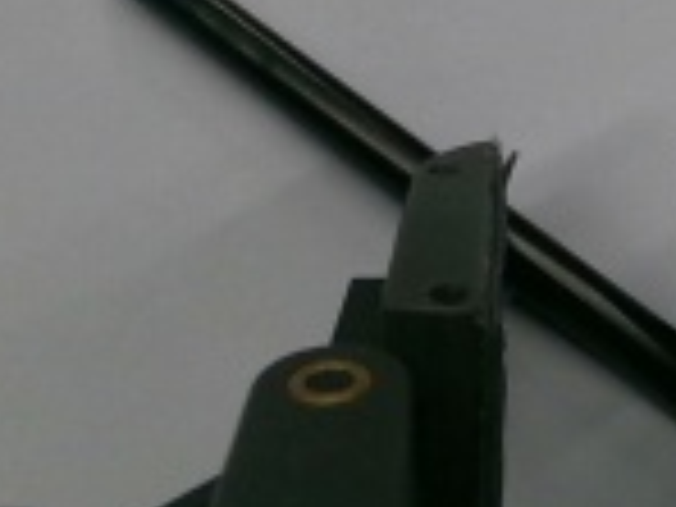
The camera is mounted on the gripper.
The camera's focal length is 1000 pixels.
Q: camera to the surface at column 669, row 239 distance pls
(Unit: millimeters) Number only.
A: 114
Q: I want to know how far the surface at column 134, row 235 is from the camera. (Unit: millimeters) Number only.
A: 121
Q: How far is the surface at column 669, row 239 located from the surface at column 422, row 143? (Unit: millimeters) Number only.
A: 32
Q: which is nearer, the surface at column 422, row 143 or the surface at column 486, row 390
A: surface at column 486, row 390
Q: is the surface at column 271, row 422 behind the surface at column 93, row 61 depth-wise
A: No.
Q: How far is the surface at column 166, row 175 from where the picture was taken? (Unit: millimeters) Number only.
A: 123
Q: How far is it from the surface at column 486, row 390 over to the surface at column 134, row 235? (Unit: millimeters) Number only.
A: 59
